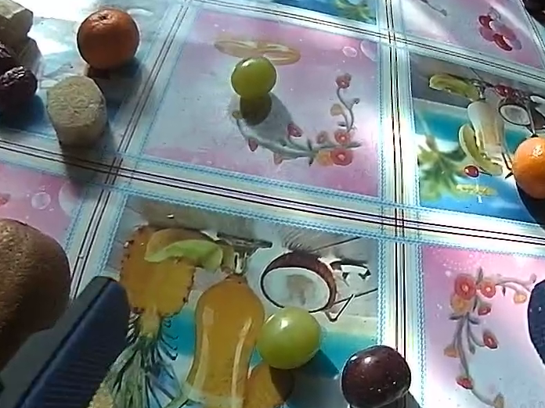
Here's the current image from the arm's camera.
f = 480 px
If a sensor reports each object's distance from the lens in meters, which reading would be higher, the green grape seen at (290, 335) or the small orange seen at (543, 162)? Answer: The small orange
If someone denied that the small orange seen at (543, 162) is farther from the camera than the green grape seen at (290, 335), would they be wrong or right? Answer: Wrong
In a pixel editor, which arrow, right or left, would you hold to drag a marker placed on the small orange seen at (543, 162) over to the green grape seen at (290, 335)? Answer: Left
Suppose the small orange seen at (543, 162) and a cup placed at the exact middle of the image trade positions. Which way does the cup travel, left or right? Answer: Right
